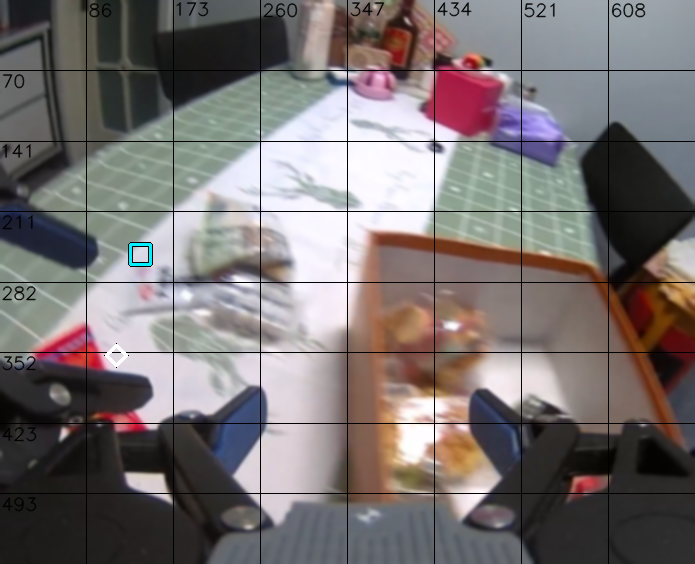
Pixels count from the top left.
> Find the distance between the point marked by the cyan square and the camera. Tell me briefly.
438 millimetres from the camera.
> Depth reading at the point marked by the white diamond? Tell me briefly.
The depth is 340 millimetres.
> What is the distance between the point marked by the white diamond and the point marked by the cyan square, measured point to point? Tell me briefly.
The distance is about 140 millimetres.
